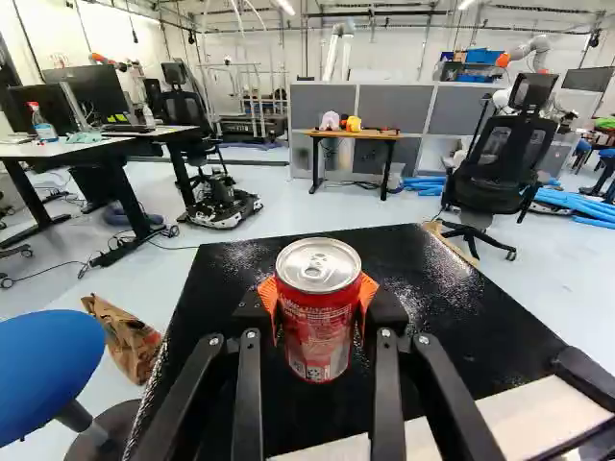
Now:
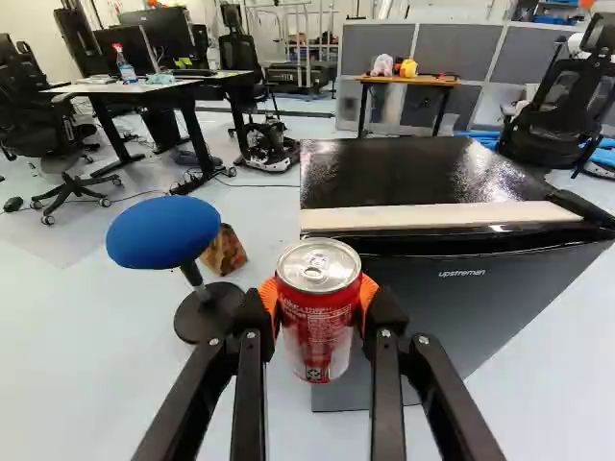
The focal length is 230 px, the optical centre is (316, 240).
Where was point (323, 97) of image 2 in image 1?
[279, 146]
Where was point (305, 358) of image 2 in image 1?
moved
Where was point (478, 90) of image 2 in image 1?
[418, 141]
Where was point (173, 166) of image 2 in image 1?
[104, 228]
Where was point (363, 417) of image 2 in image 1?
out of view
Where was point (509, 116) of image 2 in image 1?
[451, 168]
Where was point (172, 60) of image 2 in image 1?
[104, 117]
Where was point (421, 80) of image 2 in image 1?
[366, 134]
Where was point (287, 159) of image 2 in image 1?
[238, 214]
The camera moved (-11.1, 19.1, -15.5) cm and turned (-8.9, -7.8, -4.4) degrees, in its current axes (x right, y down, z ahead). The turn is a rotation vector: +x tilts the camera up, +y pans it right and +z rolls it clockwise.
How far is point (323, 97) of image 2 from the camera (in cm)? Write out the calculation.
In image 1: (279, 146)
Lens distortion: small
Without the rotation = (279, 146) rotated by (8.9, 7.8, 4.4) degrees = (318, 101)
Disparity in x = 318 - 323 = -5 px, too small to triangulate
Estimated depth: about 517.2 cm
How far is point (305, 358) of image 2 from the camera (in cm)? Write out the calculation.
In image 1: it moved, so can't triangulate
Estimated depth: about 16.8 cm
